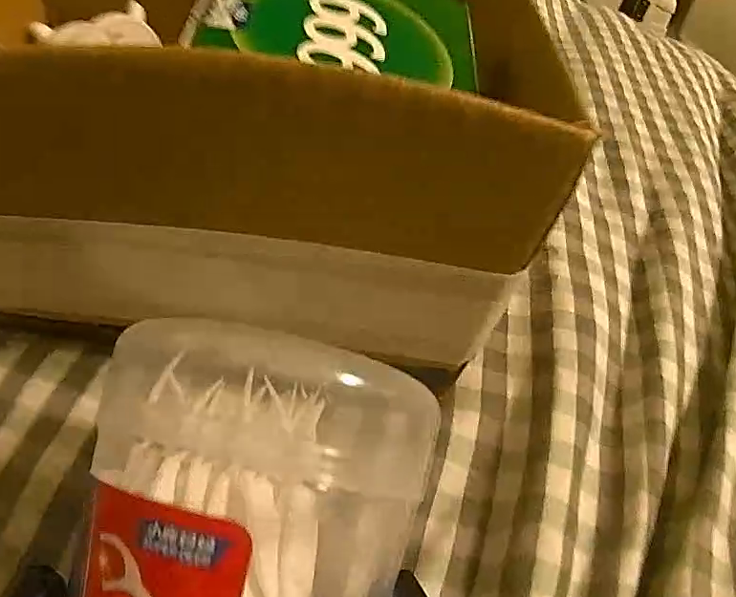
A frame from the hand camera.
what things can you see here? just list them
floss pick container, cardboard box, green package, whitish object, checked fabric
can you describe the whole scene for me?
a clear plastic container of white picks with a red label is close to the camera, in front of an open cardboard box. the box holds a green package and a pale rounded object, and it all sits on checked fabric. the light is dim and yellowish.
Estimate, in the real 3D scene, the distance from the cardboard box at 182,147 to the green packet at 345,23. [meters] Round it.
0.07 metres
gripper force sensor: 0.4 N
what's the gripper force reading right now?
0.4 N
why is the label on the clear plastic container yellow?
it isn't yellow, the label on the clear container is red with a blue patch.
